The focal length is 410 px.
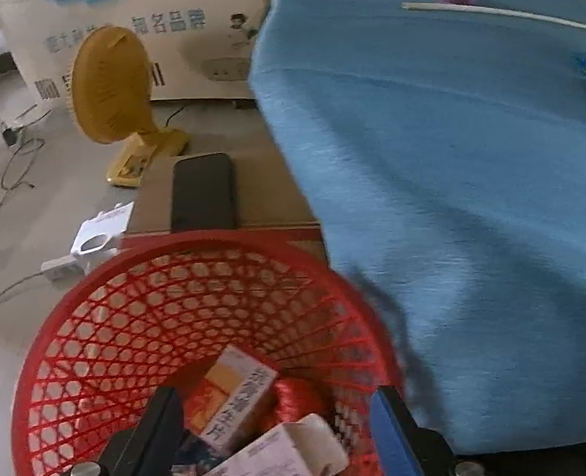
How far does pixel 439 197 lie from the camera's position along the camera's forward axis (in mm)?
214

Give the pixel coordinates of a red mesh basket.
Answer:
(77, 365)

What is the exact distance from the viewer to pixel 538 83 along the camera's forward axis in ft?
0.993

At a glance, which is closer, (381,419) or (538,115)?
(381,419)

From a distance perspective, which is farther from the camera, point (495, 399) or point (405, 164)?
point (405, 164)

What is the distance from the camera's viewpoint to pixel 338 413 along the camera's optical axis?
270 millimetres

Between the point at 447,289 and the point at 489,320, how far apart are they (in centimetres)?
2.8

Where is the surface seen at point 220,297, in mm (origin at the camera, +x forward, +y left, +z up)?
(297, 54, -44)

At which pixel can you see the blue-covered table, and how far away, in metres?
[506,207], 0.208 metres

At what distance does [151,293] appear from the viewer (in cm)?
28.8

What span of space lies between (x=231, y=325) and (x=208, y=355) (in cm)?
4.0

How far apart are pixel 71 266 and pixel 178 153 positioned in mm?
448

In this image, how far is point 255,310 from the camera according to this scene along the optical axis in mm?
298

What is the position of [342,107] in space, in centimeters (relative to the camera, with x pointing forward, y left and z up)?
(26.7, -3.4, 9.0)

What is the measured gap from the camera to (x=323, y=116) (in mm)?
266

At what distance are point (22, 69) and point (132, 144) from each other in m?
0.713

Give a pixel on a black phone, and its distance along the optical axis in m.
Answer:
(202, 190), 0.471 m

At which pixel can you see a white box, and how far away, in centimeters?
(275,467), 22.7 centimeters

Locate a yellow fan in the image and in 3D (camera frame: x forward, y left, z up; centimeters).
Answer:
(110, 88), at (93.2, 46.5, 40.4)

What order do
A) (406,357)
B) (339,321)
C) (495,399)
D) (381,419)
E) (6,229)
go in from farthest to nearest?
1. (6,229)
2. (339,321)
3. (406,357)
4. (495,399)
5. (381,419)

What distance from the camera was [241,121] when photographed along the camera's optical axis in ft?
4.151

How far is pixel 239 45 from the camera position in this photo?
3.622 ft

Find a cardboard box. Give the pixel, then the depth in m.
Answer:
[262, 194], 0.470 m
